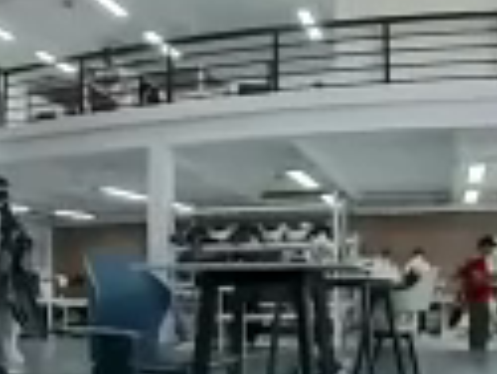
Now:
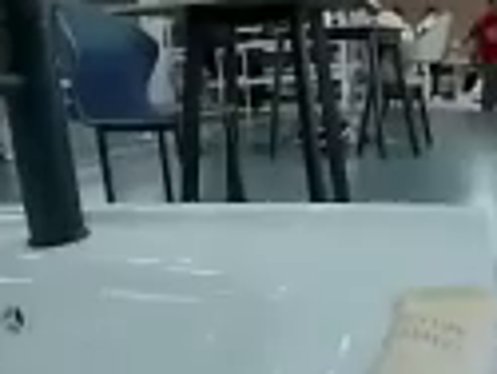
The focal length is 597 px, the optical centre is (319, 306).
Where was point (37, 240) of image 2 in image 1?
out of view
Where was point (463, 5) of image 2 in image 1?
[448, 249]
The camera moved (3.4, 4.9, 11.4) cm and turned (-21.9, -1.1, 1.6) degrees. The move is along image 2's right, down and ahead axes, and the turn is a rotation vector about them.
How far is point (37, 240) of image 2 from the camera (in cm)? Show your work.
Match in image 1: out of view, so can't triangulate
Depth by eye: about 40.0 cm
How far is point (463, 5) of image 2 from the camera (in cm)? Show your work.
Match in image 1: (448, 249)
Lens distortion: too large to triangulate
Depth by eye: about 595.5 cm
